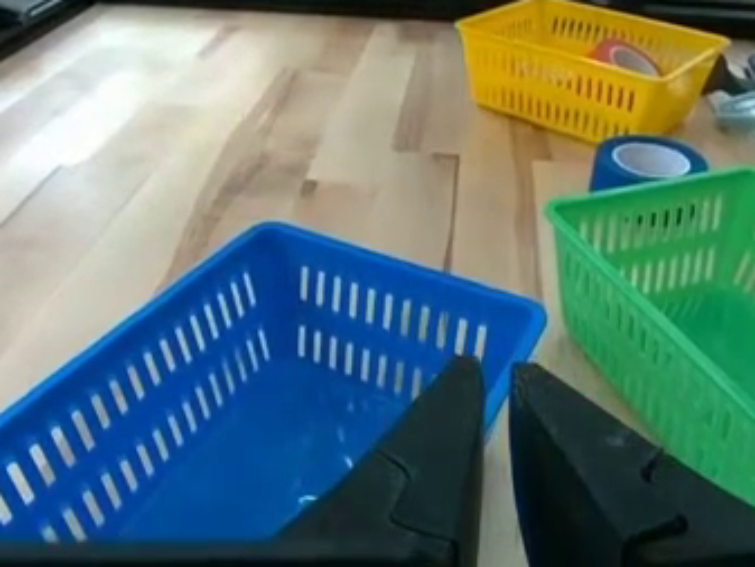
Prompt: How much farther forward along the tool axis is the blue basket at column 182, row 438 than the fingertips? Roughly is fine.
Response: roughly 118 mm

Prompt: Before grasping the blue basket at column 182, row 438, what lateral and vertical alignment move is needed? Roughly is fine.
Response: left 96 mm and down 86 mm

